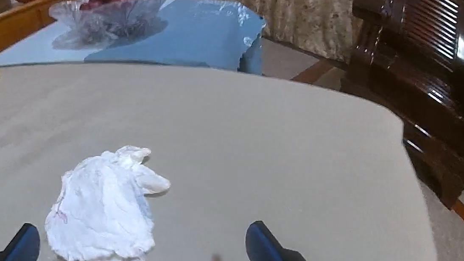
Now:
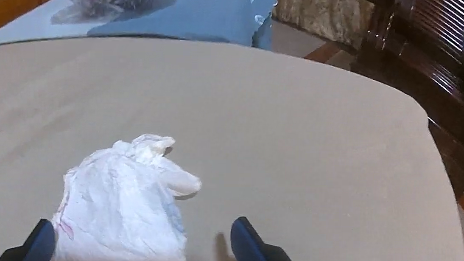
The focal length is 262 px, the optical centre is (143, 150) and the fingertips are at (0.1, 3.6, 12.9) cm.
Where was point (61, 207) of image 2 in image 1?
[58, 200]
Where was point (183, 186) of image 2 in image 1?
[154, 185]
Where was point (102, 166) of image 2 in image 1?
[90, 169]
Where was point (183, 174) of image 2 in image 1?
[155, 177]
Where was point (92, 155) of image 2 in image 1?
[84, 161]
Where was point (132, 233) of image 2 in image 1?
[111, 218]
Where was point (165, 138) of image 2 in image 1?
[143, 149]
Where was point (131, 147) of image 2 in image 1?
[115, 156]
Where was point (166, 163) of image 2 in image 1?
[144, 169]
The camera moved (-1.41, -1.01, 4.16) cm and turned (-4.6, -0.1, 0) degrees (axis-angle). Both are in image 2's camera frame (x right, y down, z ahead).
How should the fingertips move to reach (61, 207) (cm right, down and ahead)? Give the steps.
Same point in image 1: (58, 200)
Lens distortion: small
Without the rotation = (58, 200) rotated by (4.6, 0.1, 0) degrees = (60, 178)
Shift in y = 178 - 207 = -29 px
Pixels from centre = 178 - 150 = 28 px
Depth = (focal length · move down - pixels from centre · move ahead) / shift = (262 · (-1.01) - 28 · 4.16) / (-29) = (-264.62 - 116.48) / (-29) = -381.1 / (-29) = 13.1 cm
Right of the camera ≈ -4.3 cm
Down from the camera ≈ 3.0 cm
From the fingertips = (right, down, depth) - fingertips = (-4.3, 3.0, 13.1) - (0.1, 3.6, 12.9) = (-4.4, -0.6, 0.2) cm
Between the fingers? maybe
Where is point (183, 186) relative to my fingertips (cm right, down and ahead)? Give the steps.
Same point in image 1: (154, 185)
Lens distortion: small
Without the rotation = (154, 185) rotated by (4.6, 0.1, 0) degrees = (154, 164)
Shift in x = 154 - 183 = -29 px
Pixels from centre = 154 - 143 = 11 px
Depth = (focal length · move right - pixels from centre · move ahead) / shift = (262 · (-1.41) - 11 · 4.16) / (-29) = (-369.42 - 45.76) / (-29) = -415.18 / (-29) = 14.3 cm
Right of the camera = (x - centre x) · depth / focal length = (183 - 143) · 14.3 / 262 = 2.2 cm
Down from the camera = (y - centre y) · depth / focal length = (186 - 150) · 14.3 / 262 = 2.0 cm
From the fingertips = (right, down, depth) - fingertips = (2.2, 2.0, 14.3) - (0.1, 3.6, 12.9) = (2.1, -1.6, 1.4) cm
Between the fingers? no
